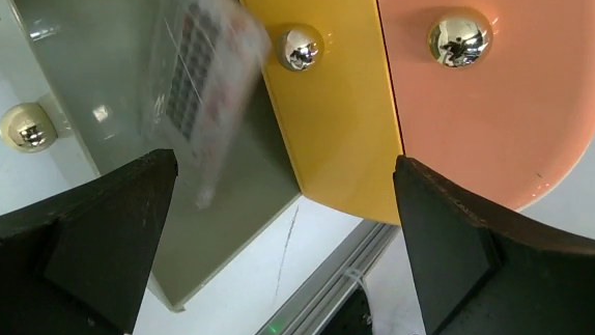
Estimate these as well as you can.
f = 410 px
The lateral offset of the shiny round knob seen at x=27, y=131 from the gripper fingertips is 113 mm left.
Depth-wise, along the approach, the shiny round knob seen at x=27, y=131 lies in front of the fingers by 25 mm.
